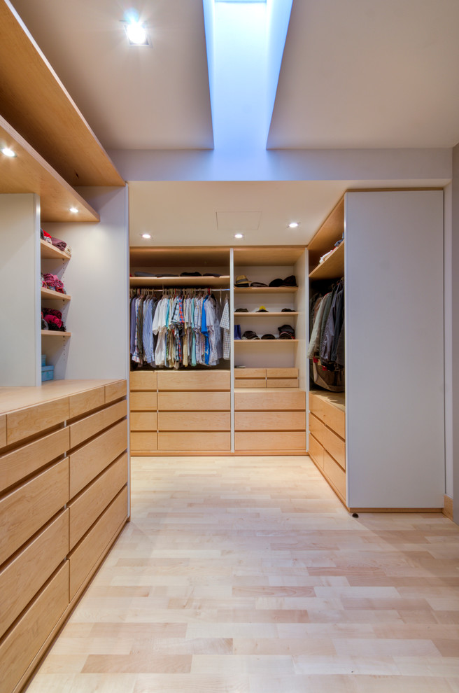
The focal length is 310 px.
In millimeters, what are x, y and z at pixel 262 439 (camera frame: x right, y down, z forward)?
(354, 996, 3279)

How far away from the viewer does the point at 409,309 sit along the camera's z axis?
212 centimetres

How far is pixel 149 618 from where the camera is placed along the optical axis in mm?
1273

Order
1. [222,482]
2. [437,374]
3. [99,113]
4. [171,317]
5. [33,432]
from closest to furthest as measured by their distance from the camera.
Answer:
[33,432] < [99,113] < [437,374] < [222,482] < [171,317]

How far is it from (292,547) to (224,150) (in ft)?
8.00

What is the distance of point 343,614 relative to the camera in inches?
50.8

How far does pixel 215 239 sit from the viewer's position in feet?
10.0

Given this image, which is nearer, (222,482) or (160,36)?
(160,36)

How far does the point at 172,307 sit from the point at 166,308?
7cm

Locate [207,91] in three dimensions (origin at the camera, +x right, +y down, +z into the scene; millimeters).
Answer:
(-108, -1253, 1511)

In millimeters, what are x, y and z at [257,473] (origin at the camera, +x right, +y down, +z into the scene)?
(253, 1164, 2818)

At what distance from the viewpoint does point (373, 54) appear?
1328 mm

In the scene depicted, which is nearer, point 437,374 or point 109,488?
point 109,488

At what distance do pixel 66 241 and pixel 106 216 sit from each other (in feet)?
1.01

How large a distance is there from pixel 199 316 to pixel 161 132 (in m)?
1.70

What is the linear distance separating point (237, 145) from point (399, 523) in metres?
2.66

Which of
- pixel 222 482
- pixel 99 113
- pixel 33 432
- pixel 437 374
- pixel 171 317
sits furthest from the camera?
pixel 171 317

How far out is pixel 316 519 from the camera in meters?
2.05

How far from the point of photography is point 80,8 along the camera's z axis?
3.82ft

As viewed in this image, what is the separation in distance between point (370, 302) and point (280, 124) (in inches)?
48.5

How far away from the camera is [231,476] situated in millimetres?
2758

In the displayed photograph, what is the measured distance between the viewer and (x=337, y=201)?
2.27m

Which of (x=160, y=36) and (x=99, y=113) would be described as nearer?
(x=160, y=36)
